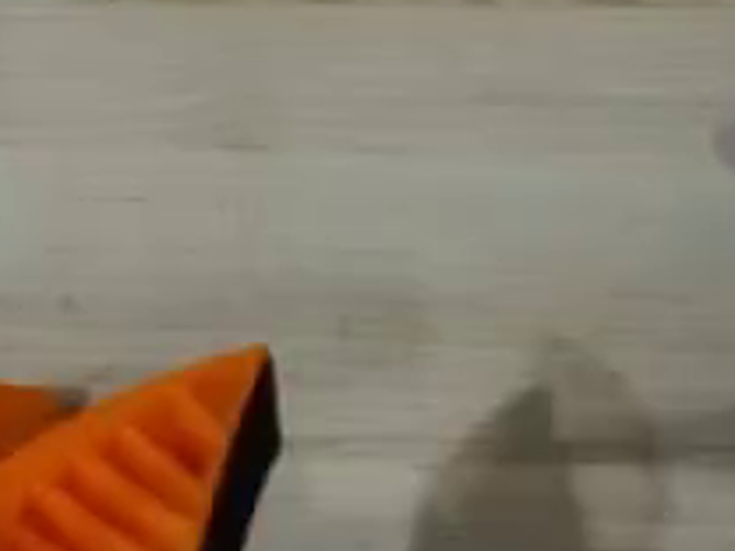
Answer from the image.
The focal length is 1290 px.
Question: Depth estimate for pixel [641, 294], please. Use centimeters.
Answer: 37.0 centimetres

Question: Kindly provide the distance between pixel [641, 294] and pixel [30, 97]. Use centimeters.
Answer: 19.6 centimetres

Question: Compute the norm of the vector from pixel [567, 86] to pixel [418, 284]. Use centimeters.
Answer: 7.4 centimetres

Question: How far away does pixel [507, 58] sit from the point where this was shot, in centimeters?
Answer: 38.9 centimetres

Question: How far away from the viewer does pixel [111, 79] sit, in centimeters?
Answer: 41.2 centimetres

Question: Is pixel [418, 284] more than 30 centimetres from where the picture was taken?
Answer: yes

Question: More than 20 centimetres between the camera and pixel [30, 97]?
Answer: yes

